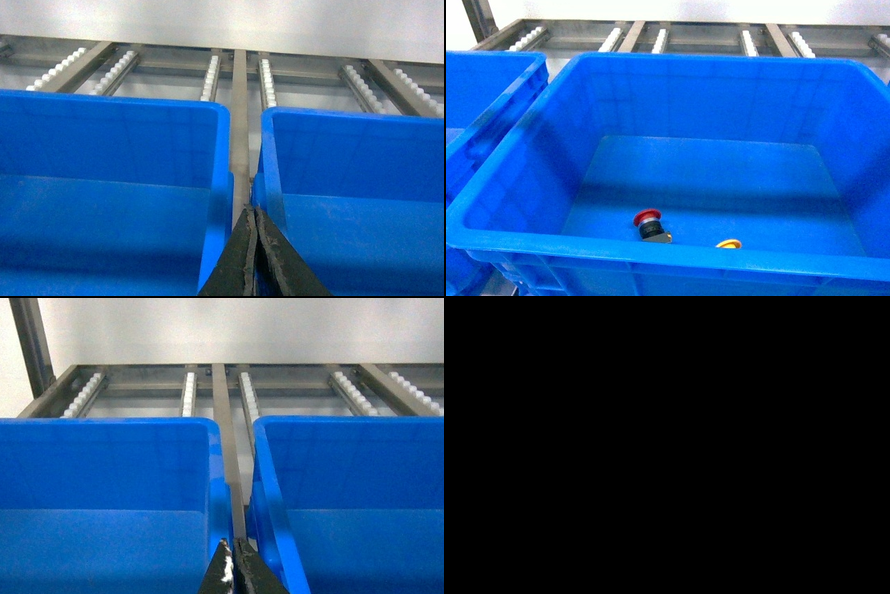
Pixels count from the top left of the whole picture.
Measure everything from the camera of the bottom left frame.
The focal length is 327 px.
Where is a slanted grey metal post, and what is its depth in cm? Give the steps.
Position in the image: (28, 333)
Endpoints: (19, 338), (44, 332)
Apparent size = √((44 − 19)² + (338 − 332)²) = 26 px
Actual size ≈ 6.5 cm
Depth = focal length × actual size ÷ apparent size = 327 × 6.5 ÷ 26 = 81.8 cm
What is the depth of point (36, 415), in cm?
77.2
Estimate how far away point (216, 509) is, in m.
0.290
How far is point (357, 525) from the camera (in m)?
0.477
